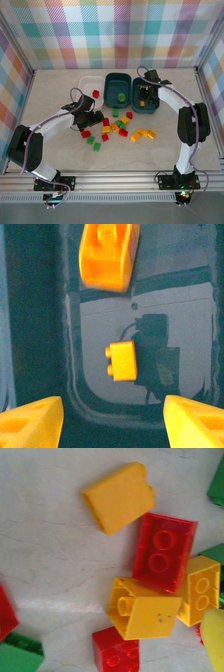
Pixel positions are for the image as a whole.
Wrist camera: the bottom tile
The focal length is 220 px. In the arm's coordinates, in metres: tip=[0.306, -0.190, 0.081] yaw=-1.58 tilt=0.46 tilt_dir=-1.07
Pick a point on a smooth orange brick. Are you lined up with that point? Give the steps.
Smooth orange brick: at (118, 496)
Where the gripper would land: (61, 570)
Offset right in the picture ≈ 0.032 m
Offset up in the picture ≈ 0.048 m
Picture right, in the arm's axes = (cos(yaw), sin(yaw)) = (cos(-1.58), sin(-1.58)) = (-0.009, -1.000)
Picture up, in the arm's axes = (-sin(yaw), cos(yaw)) = (1.000, -0.009)
Move = offset right × picture right + offset up × picture up = 0.032 × (-0.009, -1.000) + 0.048 × (1.000, -0.009) = (0.048, -0.032) m
New position = tip + move = (0.306, -0.190) + (0.048, -0.032) = (0.354, -0.222) m
Length of the move = √(0.048² + (-0.032)²) = 0.058 m
Lined up (within 0.02 m)? 0.058 ≥ 0.02, so no
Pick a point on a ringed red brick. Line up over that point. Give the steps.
Ringed red brick: at (164, 551)
Where the gripper would land: (61, 570)
Offset right in the picture ≈ 0.064 m
Offset up in the picture ≈ 0.012 m
Picture right, in the arm's axes = (cos(yaw), sin(yaw)) = (cos(-1.58), sin(-1.58)) = (-0.009, -1.000)
Picture up, in the arm's axes = (-sin(yaw), cos(yaw)) = (1.000, -0.009)
Move = offset right × picture right + offset up × picture up = 0.064 × (-0.009, -1.000) + 0.012 × (1.000, -0.009) = (0.011, -0.064) m
New position = tip + move = (0.306, -0.190) + (0.011, -0.064) = (0.317, -0.254) m
Length of the move = √(0.011² + (-0.064)²) = 0.065 m
Lined up before moving (within 0.02 m)? 0.065 ≥ 0.02, so no
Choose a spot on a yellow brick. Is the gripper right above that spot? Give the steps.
Yellow brick: at (146, 613)
Where the gripper would land: (61, 570)
Offset right in the picture ≈ 0.046 m
Offset up in the picture ≈ -0.026 m
Picture right, in the arm's axes = (cos(yaw), sin(yaw)) = (cos(-1.58), sin(-1.58)) = (-0.009, -1.000)
Picture up, in the arm's axes = (-sin(yaw), cos(yaw)) = (1.000, -0.009)
Move = offset right × picture right + offset up × picture up = 0.046 × (-0.009, -1.000) + (-0.026) × (1.000, -0.009) = (-0.026, -0.046) m
New position = tip + move = (0.306, -0.190) + (-0.026, -0.046) = (0.280, -0.236) m
Length of the move = √((-0.026)² + (-0.046)²) = 0.053 m
Lined up (within 0.02 m)? 0.053 ≥ 0.02, so no
